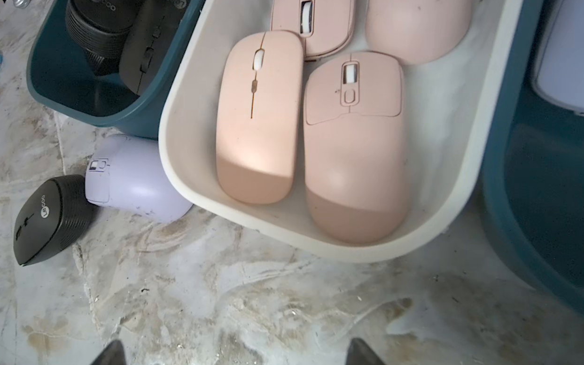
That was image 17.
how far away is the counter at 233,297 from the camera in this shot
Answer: Around 8.4 inches.
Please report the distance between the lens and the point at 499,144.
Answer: Maybe 5.3 inches.
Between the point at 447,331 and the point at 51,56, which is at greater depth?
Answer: The point at 51,56 is the farther one.
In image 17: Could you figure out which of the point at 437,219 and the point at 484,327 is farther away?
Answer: The point at 484,327 is more distant.
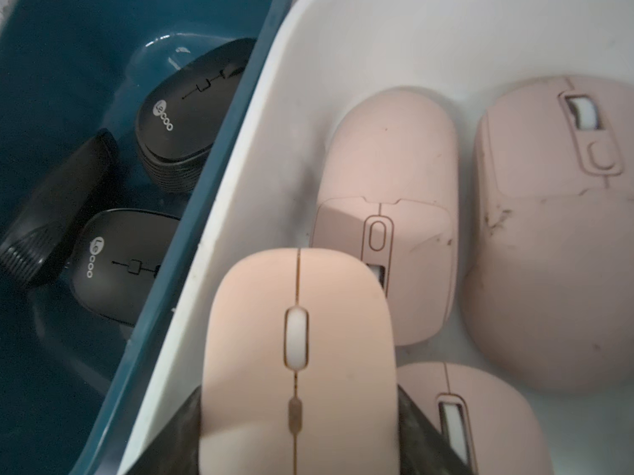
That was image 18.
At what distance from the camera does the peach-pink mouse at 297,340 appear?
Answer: It's roughly 3.0 inches from the lens.
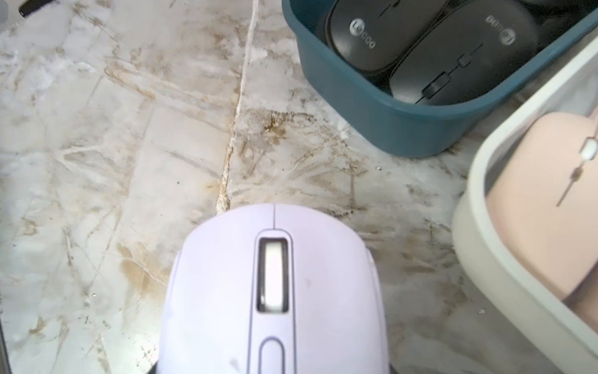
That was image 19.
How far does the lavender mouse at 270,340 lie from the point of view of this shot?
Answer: 2.7 inches, roughly.
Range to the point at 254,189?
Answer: It's 9.2 inches away.
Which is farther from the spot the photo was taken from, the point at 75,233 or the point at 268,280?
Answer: The point at 75,233 is more distant.
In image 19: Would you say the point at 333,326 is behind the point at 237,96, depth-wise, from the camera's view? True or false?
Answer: false
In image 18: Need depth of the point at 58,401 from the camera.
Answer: About 5.5 inches from the camera.
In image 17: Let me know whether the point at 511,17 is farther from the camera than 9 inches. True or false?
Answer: false
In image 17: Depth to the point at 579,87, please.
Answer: 6.8 inches from the camera.
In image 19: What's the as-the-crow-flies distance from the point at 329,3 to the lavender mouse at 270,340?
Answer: roughly 10.4 inches
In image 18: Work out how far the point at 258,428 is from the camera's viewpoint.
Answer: About 2.8 inches.
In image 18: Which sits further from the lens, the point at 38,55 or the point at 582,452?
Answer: The farther one is the point at 38,55.
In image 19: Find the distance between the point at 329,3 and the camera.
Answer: About 10.5 inches.
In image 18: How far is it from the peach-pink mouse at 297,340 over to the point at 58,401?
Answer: Straight line: 6.2 inches.
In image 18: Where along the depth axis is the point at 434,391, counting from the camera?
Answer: Approximately 4.1 inches.
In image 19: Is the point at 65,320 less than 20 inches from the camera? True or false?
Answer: true
